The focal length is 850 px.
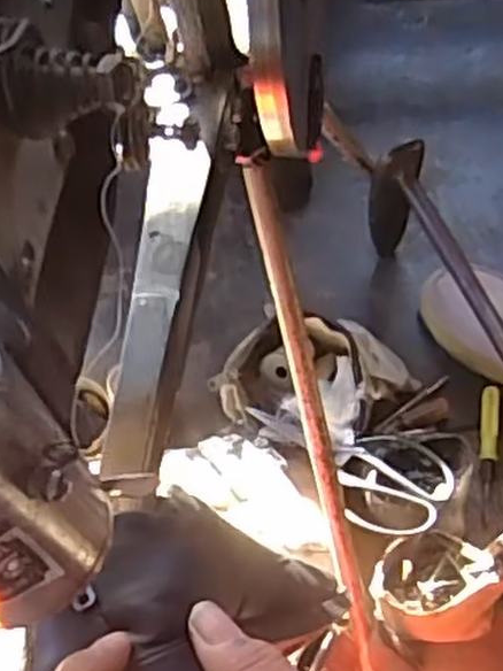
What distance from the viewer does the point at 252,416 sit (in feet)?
2.521

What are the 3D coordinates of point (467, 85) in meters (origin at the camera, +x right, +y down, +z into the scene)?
(0.259, -0.290, 1.058)

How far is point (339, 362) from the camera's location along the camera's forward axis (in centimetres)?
76.2

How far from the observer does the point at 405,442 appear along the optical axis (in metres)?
0.740

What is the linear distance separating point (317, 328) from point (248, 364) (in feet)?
0.230

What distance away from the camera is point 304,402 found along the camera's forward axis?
580mm

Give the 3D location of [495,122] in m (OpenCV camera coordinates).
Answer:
(0.287, -0.245, 1.032)

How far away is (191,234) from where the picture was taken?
0.408 metres

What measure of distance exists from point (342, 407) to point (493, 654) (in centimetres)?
25.0

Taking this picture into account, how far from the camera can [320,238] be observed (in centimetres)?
96.7

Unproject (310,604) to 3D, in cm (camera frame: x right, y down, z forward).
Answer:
(2.9, 13.6, 41.8)

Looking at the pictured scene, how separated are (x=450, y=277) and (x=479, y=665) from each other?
0.366 metres

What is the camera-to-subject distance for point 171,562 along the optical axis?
32.1cm

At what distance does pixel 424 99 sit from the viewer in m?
1.063

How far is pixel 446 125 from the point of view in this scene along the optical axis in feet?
3.416

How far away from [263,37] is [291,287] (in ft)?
0.478

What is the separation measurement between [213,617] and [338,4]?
98.9cm

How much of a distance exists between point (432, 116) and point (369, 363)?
0.421 metres
